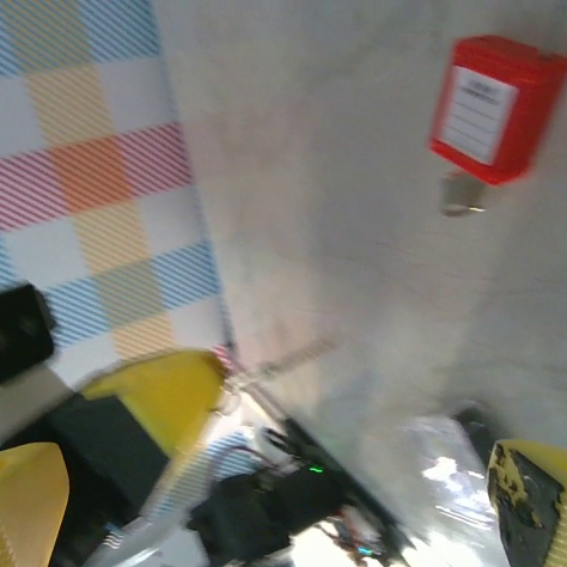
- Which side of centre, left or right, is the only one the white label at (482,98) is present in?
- Right.
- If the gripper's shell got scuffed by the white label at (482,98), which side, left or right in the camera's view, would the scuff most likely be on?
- Right.
